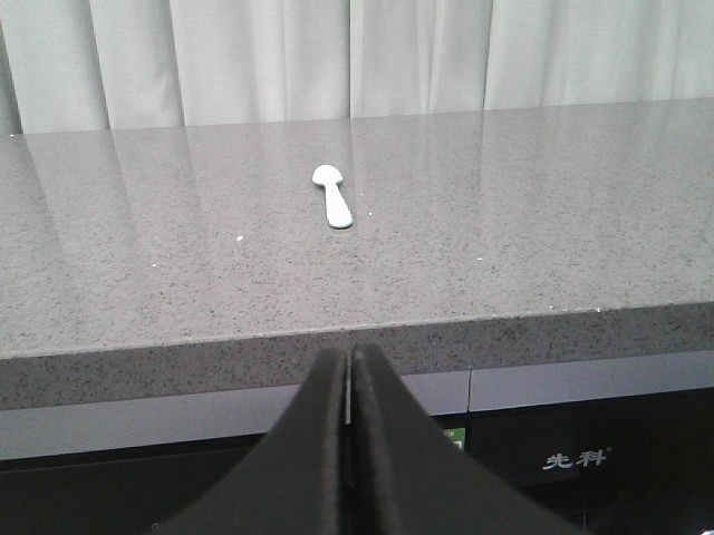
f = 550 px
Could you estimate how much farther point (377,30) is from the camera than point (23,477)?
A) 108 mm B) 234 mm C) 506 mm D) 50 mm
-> C) 506 mm
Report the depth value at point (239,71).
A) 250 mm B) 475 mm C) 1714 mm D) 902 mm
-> D) 902 mm
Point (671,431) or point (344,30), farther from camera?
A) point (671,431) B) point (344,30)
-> B) point (344,30)
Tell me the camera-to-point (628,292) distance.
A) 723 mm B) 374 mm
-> B) 374 mm
